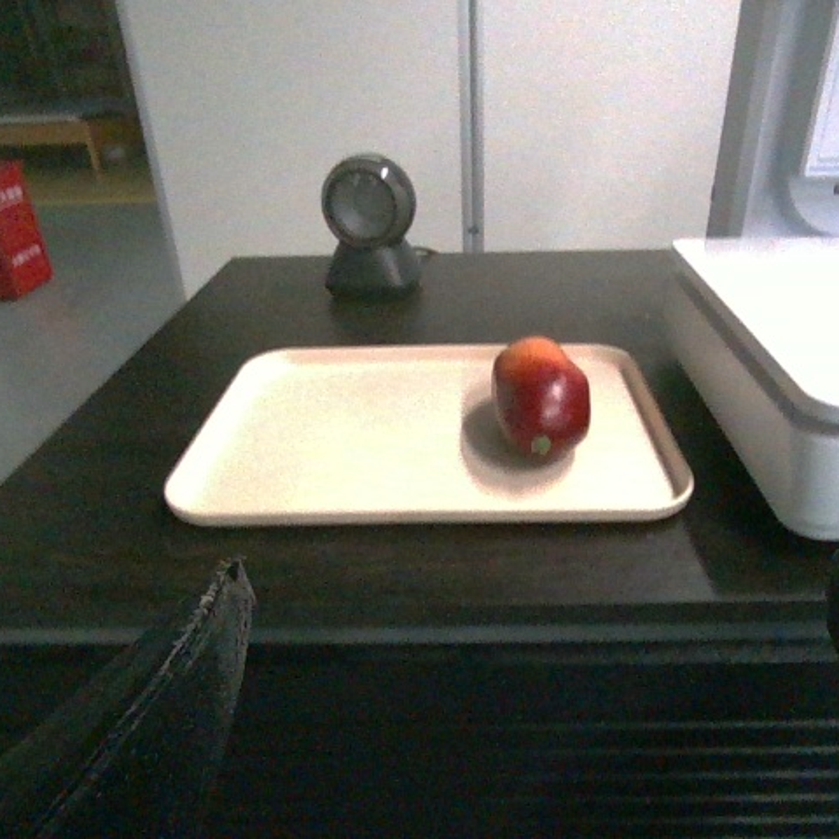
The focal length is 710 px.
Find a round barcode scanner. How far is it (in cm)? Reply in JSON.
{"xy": [371, 217], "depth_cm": 69.2}
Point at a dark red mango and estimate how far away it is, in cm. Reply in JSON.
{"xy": [540, 395], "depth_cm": 41.1}
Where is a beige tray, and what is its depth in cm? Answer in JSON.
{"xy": [352, 446], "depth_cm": 46.1}
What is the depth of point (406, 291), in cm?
72.4
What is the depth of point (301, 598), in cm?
34.4
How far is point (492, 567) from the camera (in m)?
0.360
